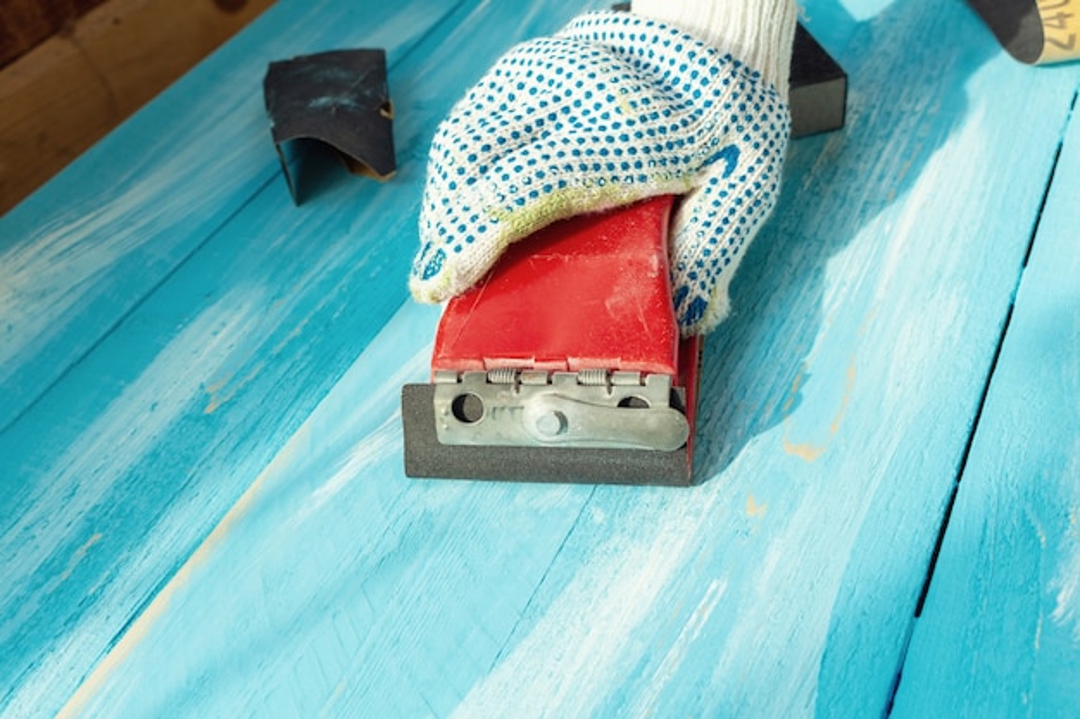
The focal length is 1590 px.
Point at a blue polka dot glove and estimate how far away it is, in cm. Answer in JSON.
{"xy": [606, 154], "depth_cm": 53.3}
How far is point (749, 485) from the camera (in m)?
0.512
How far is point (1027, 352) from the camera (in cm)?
53.4
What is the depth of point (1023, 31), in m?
0.645
